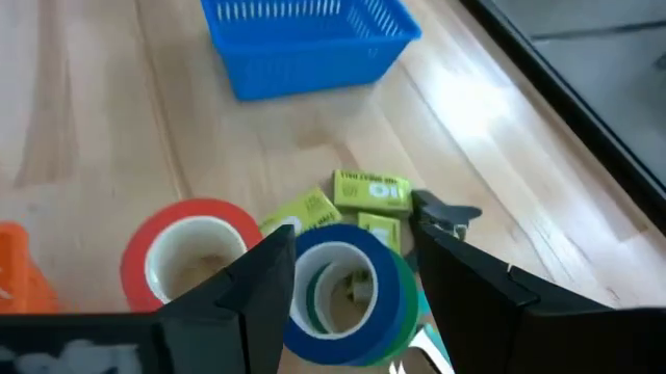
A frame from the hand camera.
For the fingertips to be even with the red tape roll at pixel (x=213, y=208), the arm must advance 5.3 cm.
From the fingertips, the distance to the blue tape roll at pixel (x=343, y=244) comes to 4.8 cm.
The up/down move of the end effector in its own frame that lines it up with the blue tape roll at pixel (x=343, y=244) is 2.4 cm down.
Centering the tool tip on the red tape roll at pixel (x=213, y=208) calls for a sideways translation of 6.8 cm left.
